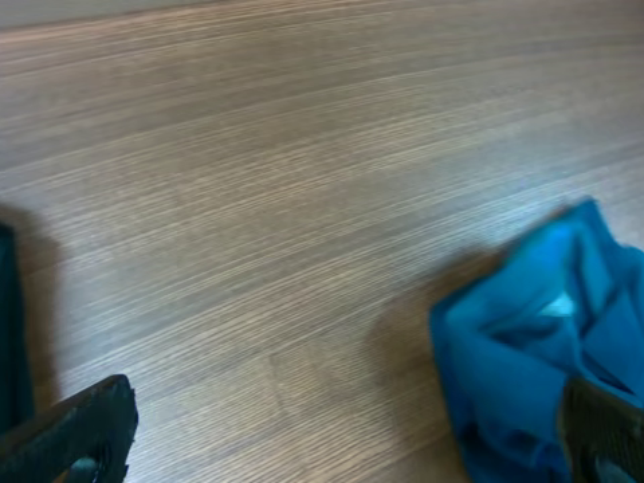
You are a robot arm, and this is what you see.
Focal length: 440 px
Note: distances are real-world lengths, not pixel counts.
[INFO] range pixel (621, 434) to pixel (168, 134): 0.328 metres.
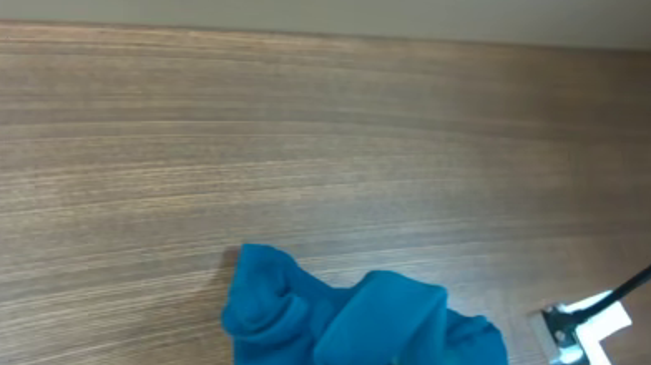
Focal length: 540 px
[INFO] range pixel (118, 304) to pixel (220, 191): 0.128 metres.
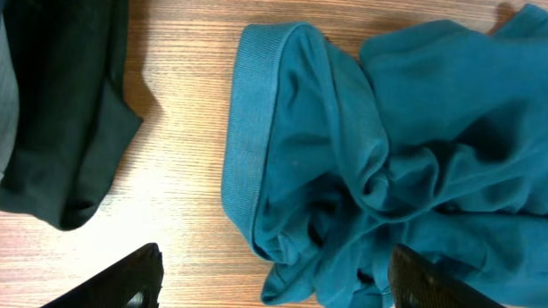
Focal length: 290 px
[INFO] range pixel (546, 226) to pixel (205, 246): 0.312 metres.
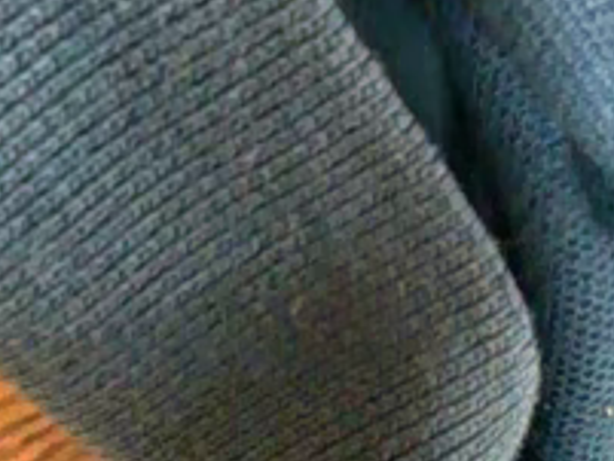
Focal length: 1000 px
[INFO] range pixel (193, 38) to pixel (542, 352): 0.045 metres.
